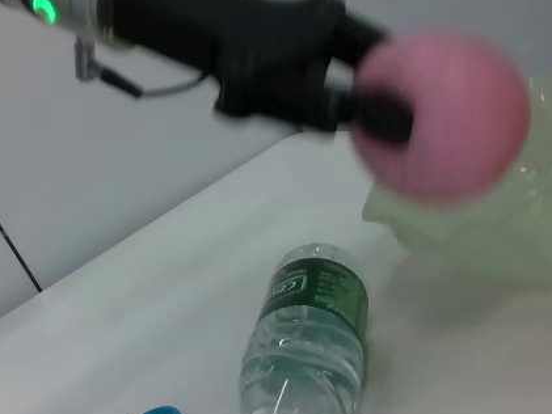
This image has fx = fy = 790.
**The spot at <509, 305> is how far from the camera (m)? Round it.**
From where the picture was taken, the spot at <509, 305> is about 0.43 m away.

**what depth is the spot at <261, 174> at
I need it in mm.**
Along the camera's viewing axis, the spot at <261, 174> is 863 mm out.

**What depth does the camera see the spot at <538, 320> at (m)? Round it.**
Seen from the camera, the spot at <538, 320> lies at a depth of 0.41 m.

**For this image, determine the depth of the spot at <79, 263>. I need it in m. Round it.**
Seen from the camera, the spot at <79, 263> lies at a depth of 0.88 m.

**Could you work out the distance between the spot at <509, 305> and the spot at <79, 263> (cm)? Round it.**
The distance from the spot at <509, 305> to the spot at <79, 263> is 57 cm.

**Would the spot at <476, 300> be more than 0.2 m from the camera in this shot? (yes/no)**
Yes.

